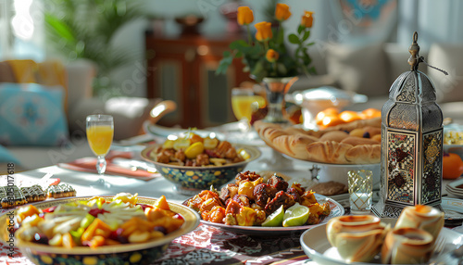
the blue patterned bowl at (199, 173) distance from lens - 6 feet
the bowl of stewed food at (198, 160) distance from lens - 6 feet
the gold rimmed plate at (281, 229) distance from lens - 5 feet
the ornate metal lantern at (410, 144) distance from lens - 5 feet
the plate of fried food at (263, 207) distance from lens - 5 feet
